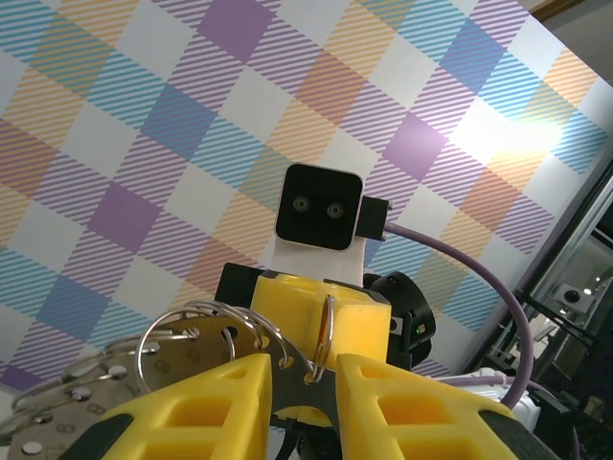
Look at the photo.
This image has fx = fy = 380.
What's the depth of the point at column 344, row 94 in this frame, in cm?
61.4 centimeters
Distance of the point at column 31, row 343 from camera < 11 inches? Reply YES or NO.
NO
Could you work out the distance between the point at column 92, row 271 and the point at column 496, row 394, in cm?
59.4 centimeters
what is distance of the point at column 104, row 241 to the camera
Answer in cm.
60.7 centimeters
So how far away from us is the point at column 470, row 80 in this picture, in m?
0.638 meters
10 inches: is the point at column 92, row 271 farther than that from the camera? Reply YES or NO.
YES
